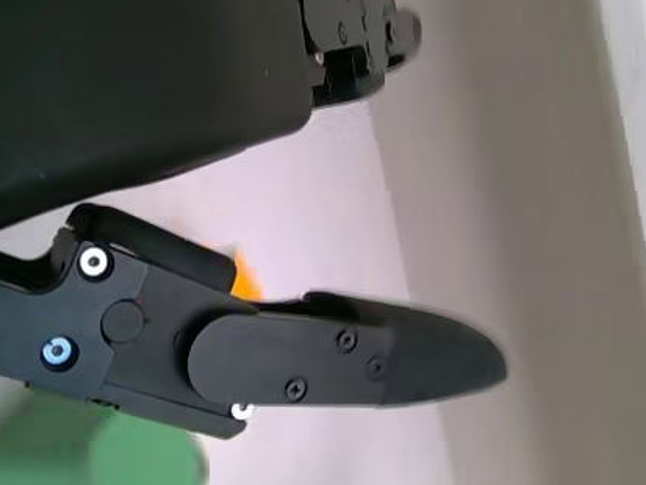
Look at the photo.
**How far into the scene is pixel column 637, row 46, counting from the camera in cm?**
49.5 cm

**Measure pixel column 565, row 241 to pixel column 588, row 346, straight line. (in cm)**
9.3 cm

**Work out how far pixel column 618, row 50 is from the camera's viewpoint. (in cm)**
49.5 cm

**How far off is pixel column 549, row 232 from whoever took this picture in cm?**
54.8 cm

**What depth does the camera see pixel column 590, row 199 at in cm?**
52.8 cm

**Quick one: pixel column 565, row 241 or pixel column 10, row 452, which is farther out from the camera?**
pixel column 565, row 241

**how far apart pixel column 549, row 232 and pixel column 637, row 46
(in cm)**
15.7 cm

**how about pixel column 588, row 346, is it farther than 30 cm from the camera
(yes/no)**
yes

